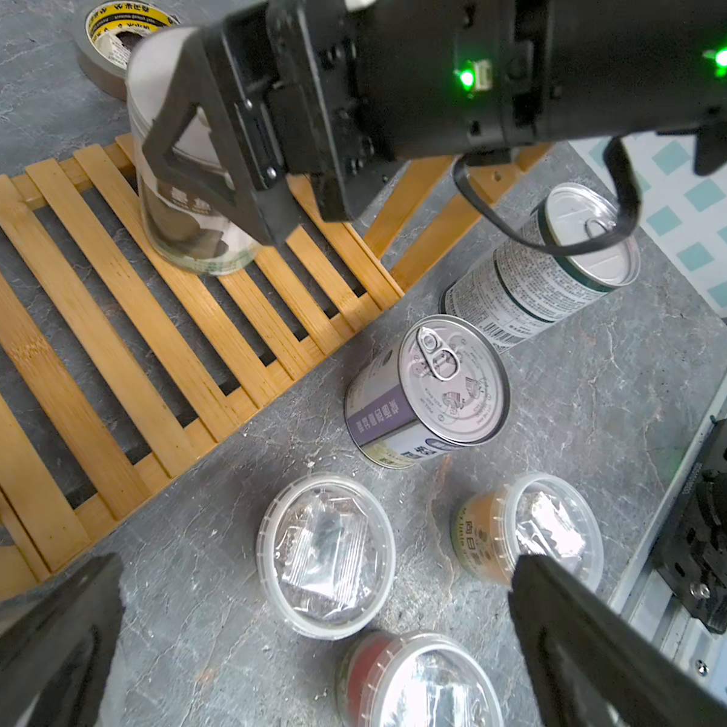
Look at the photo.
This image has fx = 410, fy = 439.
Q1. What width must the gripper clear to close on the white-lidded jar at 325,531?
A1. 0.070 meters

